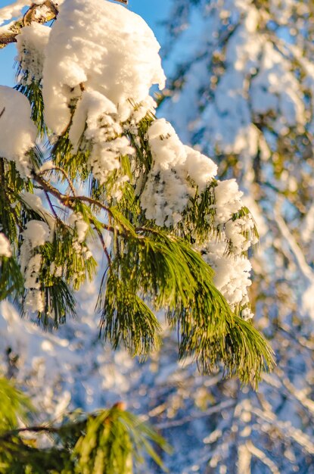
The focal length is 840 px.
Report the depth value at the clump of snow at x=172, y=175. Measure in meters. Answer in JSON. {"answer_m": 1.152}
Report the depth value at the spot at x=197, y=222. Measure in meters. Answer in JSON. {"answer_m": 1.191}
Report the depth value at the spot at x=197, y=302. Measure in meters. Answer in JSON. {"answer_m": 1.099}
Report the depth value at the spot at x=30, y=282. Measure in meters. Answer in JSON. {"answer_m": 1.129}
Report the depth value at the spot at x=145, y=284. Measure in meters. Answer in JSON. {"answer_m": 1.066}
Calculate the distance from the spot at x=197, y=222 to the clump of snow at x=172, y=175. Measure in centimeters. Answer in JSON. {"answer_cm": 8.3}
